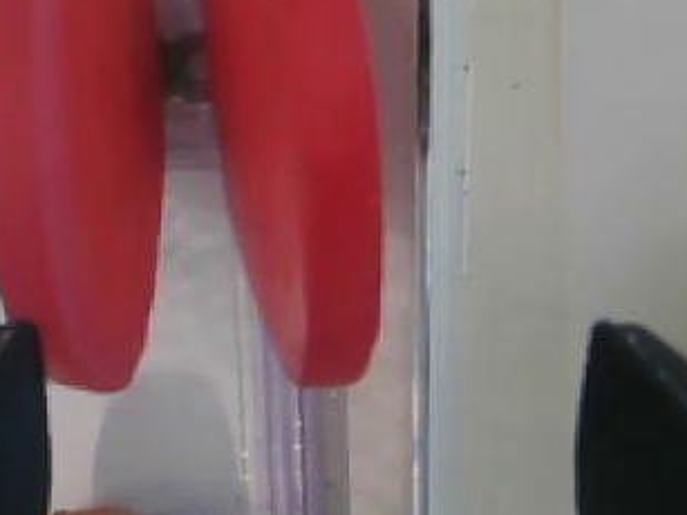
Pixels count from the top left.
What's the range from the camera to the point at (676, 410)? Report lengths in centimeters.
~9.8 cm
Estimate the extra distance from the camera to the point at (674, 245) compared with the point at (323, 23). Report lengths in centimeters.
~9.9 cm
In the actual world, the point at (580, 57) is how far from the point at (674, 245)? Report lengths in centimeters.
~4.2 cm
How much farther from the camera is the point at (580, 57) than the point at (321, 180)? Report lengths in centimeters.
~8.1 cm
